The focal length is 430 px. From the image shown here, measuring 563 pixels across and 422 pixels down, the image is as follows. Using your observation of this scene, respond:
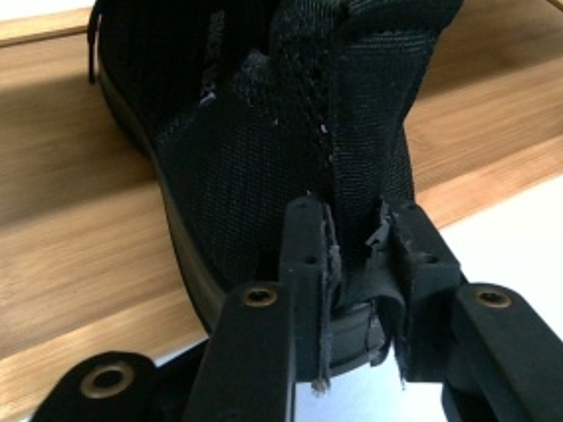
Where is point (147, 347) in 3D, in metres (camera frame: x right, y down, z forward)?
(-0.049, 0.050, 0.163)

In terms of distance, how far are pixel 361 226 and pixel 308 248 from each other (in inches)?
0.91

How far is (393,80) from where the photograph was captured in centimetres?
8.8

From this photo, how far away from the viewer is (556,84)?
0.276 m

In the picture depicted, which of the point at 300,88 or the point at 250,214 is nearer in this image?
the point at 300,88

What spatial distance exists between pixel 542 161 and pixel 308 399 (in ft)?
0.594

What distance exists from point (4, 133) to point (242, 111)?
165 millimetres

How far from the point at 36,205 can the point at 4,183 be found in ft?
0.069

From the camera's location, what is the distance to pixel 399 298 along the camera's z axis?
0.270 ft

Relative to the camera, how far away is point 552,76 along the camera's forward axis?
0.280m

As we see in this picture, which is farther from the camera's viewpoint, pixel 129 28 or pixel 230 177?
pixel 129 28

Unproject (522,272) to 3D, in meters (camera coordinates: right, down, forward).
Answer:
(0.116, 0.030, 0.198)

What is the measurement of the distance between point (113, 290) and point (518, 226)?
194mm

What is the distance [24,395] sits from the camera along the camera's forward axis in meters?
0.152

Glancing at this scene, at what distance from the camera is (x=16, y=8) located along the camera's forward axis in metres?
0.287

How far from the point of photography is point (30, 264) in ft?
0.603

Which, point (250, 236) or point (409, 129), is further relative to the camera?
point (409, 129)

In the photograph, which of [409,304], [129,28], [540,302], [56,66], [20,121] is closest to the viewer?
[409,304]

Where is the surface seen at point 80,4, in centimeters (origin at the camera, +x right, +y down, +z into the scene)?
(-13.2, -13.6, 29.3)

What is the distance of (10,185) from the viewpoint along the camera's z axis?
0.676 ft

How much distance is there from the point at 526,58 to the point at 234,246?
0.280 metres

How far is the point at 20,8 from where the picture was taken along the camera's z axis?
28.7cm

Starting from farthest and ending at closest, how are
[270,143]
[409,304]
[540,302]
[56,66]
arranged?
1. [56,66]
2. [540,302]
3. [270,143]
4. [409,304]
